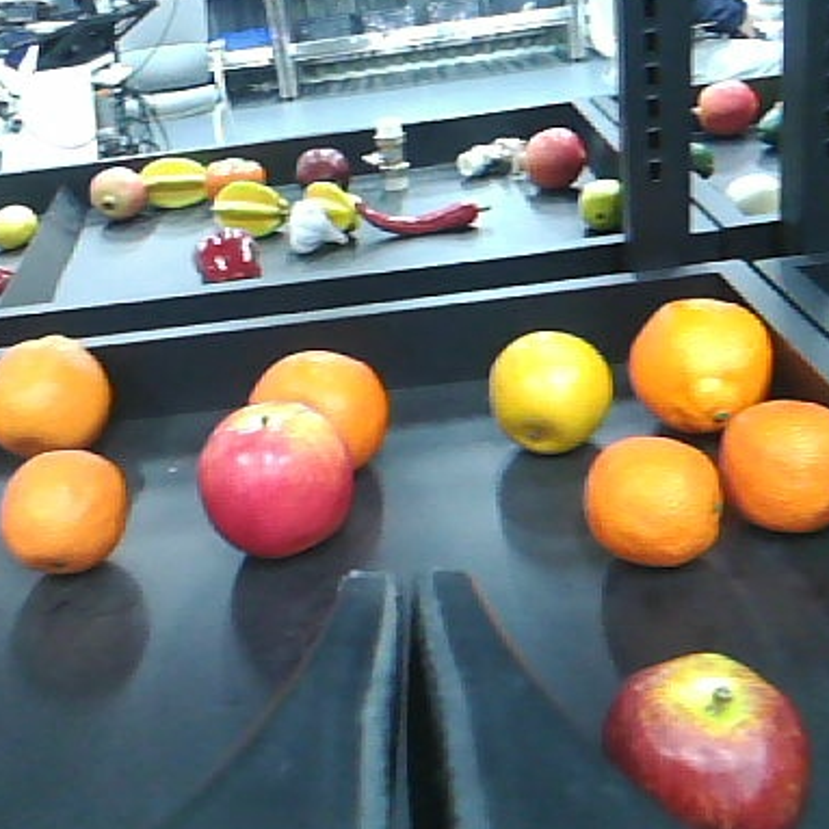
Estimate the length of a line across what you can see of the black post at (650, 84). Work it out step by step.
True size ≈ 5.3 cm
Opposite edges: (620, 84), (689, 84)
Size in pixels = 689 - 620 = 69 px
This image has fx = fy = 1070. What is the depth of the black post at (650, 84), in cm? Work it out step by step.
Depth = focal length × true size / size in pixels = 1070 × 5.3 / 69 = 82.2 cm
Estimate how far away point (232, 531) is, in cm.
63.4
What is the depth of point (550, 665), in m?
0.54
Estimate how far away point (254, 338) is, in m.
0.88
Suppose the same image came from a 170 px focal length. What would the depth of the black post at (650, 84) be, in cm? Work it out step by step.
Depth = focal length × true size / size in pixels = 170 × 5.3 / 69 = 13.1 cm
